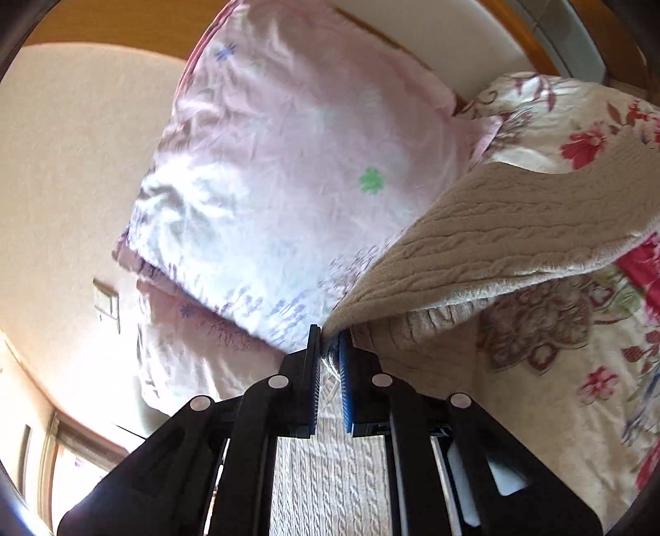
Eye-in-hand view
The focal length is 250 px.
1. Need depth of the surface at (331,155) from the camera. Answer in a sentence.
The depth of the surface at (331,155) is 7.7 in.
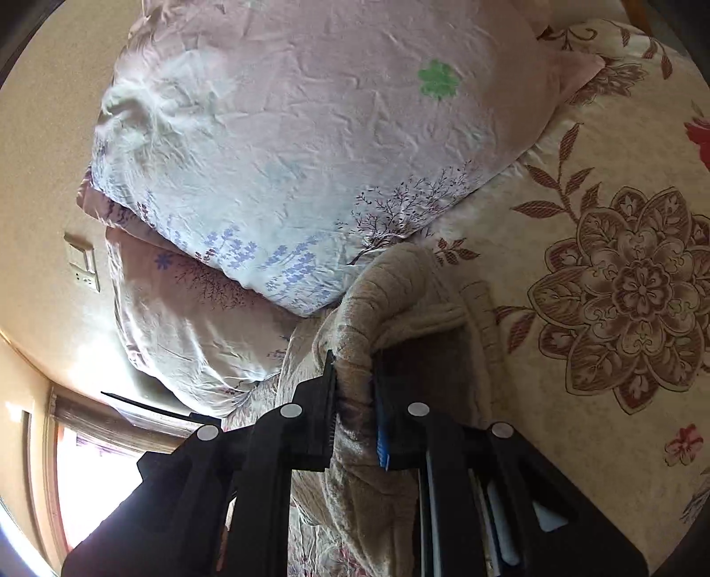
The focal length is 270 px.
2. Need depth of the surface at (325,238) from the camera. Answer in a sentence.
The depth of the surface at (325,238) is 8.3 in.
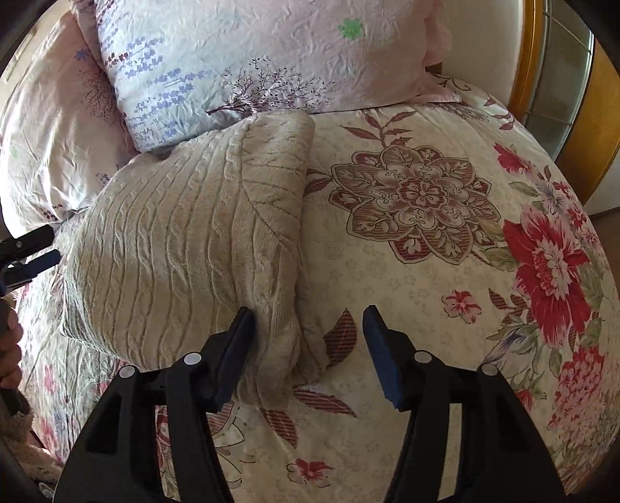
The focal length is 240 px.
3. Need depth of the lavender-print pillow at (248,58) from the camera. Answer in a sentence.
The depth of the lavender-print pillow at (248,58) is 6.3 in.
